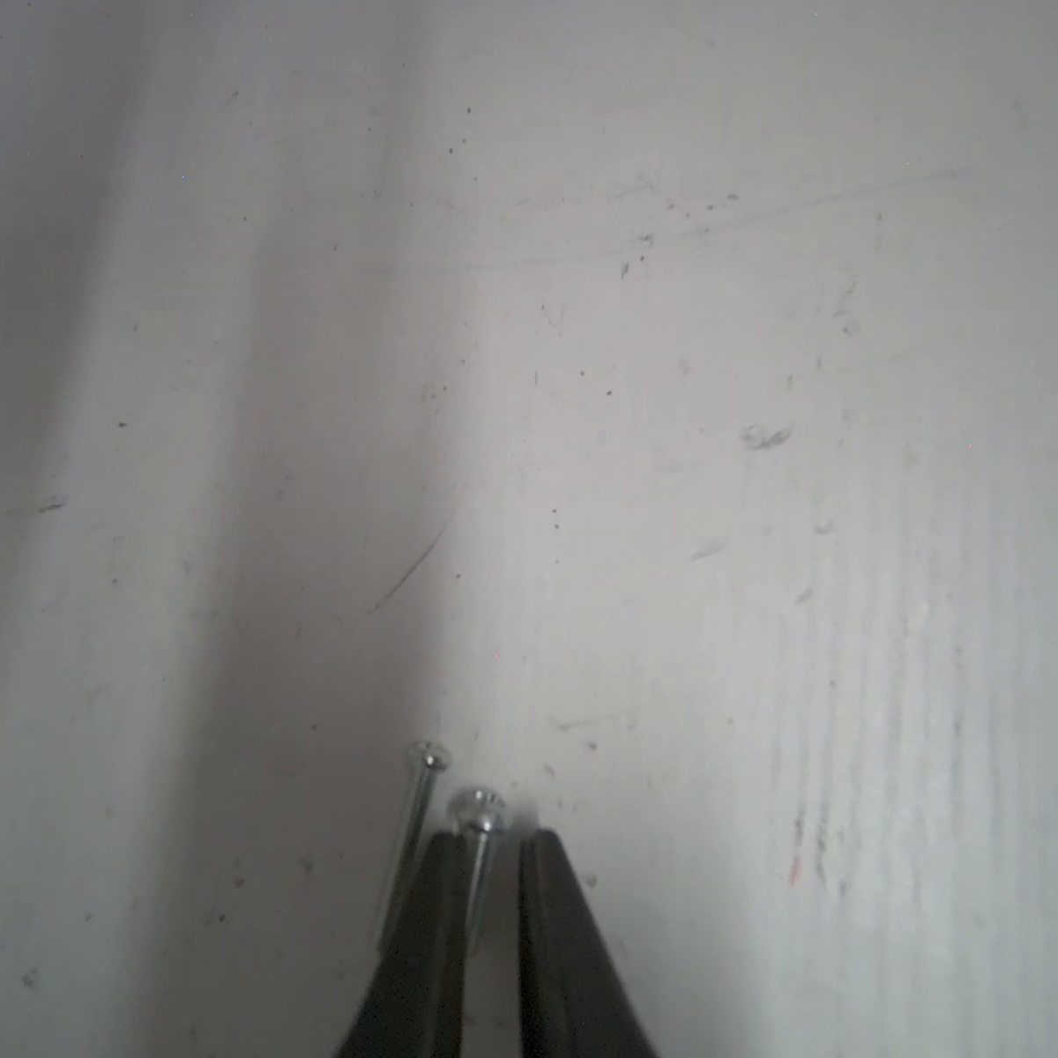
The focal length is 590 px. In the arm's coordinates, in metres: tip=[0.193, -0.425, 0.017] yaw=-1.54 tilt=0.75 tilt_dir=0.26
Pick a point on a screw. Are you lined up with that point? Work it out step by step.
Screw: pixel (428, 758)
Where the gripper would land, going straight down: (507, 839)
Gap right in the picture ≈ -0.015 m
Gap up in the picture ≈ 0.012 m
Picture right, in the arm's axes = (cos(yaw), sin(yaw)) = (cos(-1.54), sin(-1.54)) = (0.031, -1.000)
Picture up, in the arm's axes = (-sin(yaw), cos(yaw)) = (1.000, 0.031)
Move = gap right * picture right + gap up * picture up = -0.015 * (0.031, -1.000) + 0.012 * (1.000, 0.031) = (0.012, 0.015) m
Goal = tip + move = (0.193, -0.425) + (0.012, 0.015) = (0.205, -0.410) m
Distance to move = sqrt(0.012^2 + 0.015^2) = 0.019 m
Lined up (within 0.02 m)? 0.019 < 0.02, so yes
